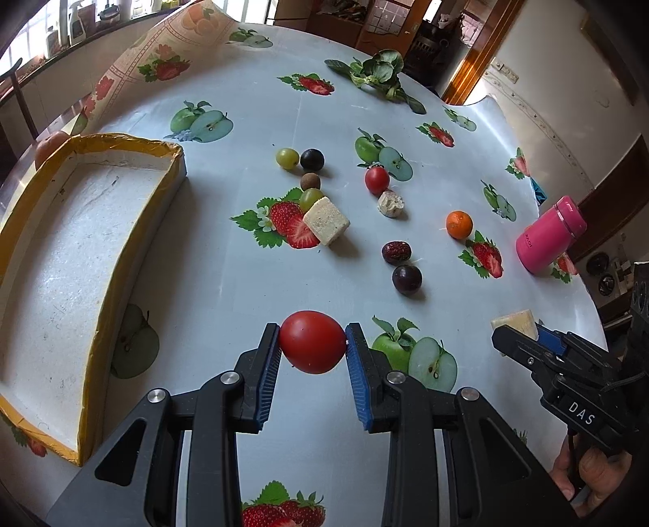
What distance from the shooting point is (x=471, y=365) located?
19.7 cm

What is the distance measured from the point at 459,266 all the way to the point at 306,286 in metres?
0.185

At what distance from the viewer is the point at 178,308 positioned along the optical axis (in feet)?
0.571

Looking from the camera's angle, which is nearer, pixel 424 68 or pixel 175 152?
pixel 175 152

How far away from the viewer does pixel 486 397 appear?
182mm

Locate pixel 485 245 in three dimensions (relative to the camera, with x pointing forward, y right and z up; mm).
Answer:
(289, 242, 29)

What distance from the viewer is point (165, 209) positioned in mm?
203

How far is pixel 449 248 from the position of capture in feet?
0.882

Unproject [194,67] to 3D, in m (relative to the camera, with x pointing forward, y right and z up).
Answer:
(0.287, -0.198, 0.334)

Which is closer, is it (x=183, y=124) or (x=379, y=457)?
(x=379, y=457)

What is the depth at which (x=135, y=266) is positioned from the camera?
16.6 centimetres

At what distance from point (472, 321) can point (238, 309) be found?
0.233 metres

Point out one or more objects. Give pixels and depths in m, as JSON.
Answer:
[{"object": "small red tomato", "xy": [377, 179], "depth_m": 0.269}, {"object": "cut stub", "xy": [390, 203], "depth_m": 0.264}, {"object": "wrinkled red date", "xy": [396, 251], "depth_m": 0.229}, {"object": "brown longan-like fruit", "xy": [311, 181], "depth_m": 0.244}, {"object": "orange mandarin", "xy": [459, 224], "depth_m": 0.262}, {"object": "dark plum", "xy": [407, 279], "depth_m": 0.211}]

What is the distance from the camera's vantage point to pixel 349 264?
0.229m

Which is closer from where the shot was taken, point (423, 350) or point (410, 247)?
point (423, 350)

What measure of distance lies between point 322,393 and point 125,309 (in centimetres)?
16.8

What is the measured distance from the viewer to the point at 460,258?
10.40 inches

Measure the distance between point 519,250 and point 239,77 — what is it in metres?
0.524
